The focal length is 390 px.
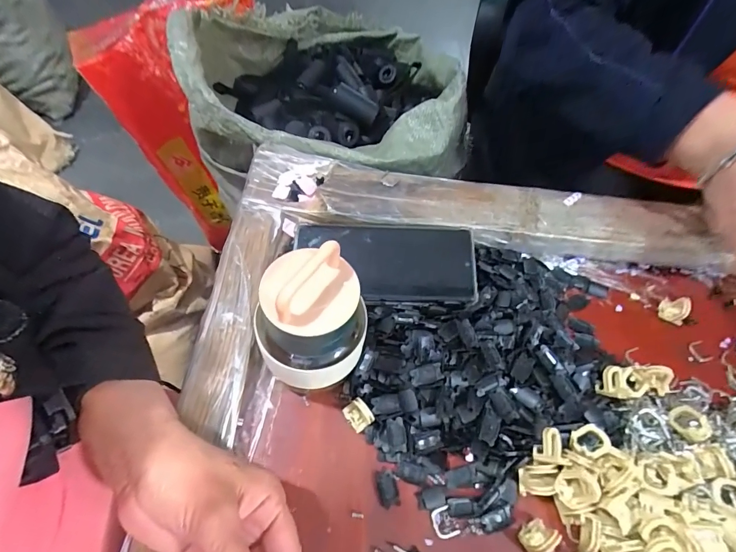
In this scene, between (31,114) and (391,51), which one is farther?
(31,114)

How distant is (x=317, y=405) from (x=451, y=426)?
10.3 centimetres

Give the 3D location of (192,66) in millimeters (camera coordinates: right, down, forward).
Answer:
(-201, -240, 443)

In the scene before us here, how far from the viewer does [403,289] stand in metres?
0.343

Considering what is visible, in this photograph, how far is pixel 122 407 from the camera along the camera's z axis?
221mm

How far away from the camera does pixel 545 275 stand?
379 mm

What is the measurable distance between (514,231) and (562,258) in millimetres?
61

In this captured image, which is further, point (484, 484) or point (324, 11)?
point (324, 11)

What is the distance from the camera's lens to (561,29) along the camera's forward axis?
373 mm

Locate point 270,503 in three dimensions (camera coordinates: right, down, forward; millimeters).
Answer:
(-55, 129, 218)

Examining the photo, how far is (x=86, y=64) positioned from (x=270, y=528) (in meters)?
0.732

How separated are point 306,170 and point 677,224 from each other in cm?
38.1

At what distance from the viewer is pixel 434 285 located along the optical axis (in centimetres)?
34.3

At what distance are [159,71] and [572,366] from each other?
79.3 centimetres

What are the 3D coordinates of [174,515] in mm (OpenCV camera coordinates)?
(-96, 119, 192)

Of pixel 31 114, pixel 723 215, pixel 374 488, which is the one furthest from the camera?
pixel 31 114

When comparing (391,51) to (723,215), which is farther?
(391,51)

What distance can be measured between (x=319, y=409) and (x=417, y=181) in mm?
240

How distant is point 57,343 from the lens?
23.1 centimetres

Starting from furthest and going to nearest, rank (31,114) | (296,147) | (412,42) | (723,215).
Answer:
1. (31,114)
2. (412,42)
3. (296,147)
4. (723,215)

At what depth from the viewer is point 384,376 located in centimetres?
30.2

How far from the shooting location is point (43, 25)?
133.1 centimetres

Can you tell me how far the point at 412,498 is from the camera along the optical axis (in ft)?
0.907
